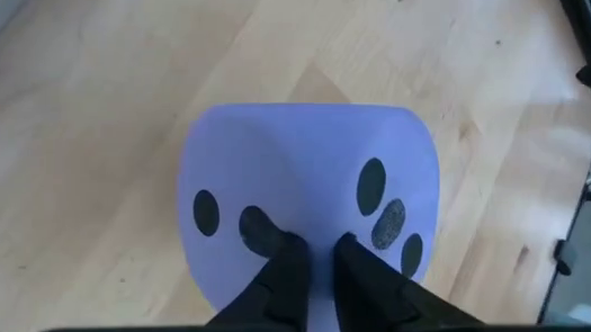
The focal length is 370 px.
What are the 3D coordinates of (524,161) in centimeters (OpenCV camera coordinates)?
(23.9, -0.4, 39.0)

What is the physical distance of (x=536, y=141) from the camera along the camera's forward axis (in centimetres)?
40.3

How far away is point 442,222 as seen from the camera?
31.5cm

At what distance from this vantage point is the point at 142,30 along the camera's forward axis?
17.2 cm

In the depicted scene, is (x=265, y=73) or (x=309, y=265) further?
(x=265, y=73)

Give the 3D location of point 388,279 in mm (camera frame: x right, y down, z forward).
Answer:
(19, 23, 73)

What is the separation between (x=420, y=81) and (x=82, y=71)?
0.232 meters

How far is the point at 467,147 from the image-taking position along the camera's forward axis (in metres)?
0.330

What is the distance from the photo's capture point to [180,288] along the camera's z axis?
18.7 cm

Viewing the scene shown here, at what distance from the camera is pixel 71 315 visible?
0.158 meters

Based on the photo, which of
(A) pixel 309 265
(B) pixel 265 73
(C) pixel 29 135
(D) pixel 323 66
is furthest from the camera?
(D) pixel 323 66

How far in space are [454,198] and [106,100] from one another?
0.281m

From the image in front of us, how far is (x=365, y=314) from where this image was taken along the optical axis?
6.9 cm

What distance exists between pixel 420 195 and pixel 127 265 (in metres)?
0.138

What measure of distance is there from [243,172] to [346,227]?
33mm

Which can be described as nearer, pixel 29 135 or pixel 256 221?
pixel 256 221

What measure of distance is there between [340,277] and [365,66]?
0.646 feet

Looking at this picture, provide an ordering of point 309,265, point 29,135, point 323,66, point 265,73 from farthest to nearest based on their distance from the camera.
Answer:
point 323,66 > point 265,73 > point 29,135 > point 309,265

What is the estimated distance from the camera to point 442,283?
319 millimetres

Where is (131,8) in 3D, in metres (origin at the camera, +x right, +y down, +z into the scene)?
(-0.077, -0.073, 0.169)

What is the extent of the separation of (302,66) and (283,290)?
17.8 cm

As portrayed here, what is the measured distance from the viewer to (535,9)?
38.3 centimetres

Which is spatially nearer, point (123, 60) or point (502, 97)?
point (123, 60)
